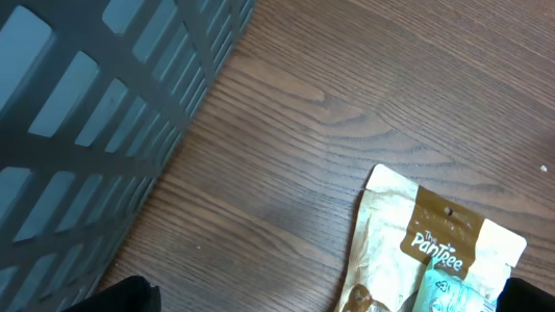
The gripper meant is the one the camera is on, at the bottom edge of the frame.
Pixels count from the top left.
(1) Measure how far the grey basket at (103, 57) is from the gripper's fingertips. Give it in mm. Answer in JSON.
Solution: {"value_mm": 104}
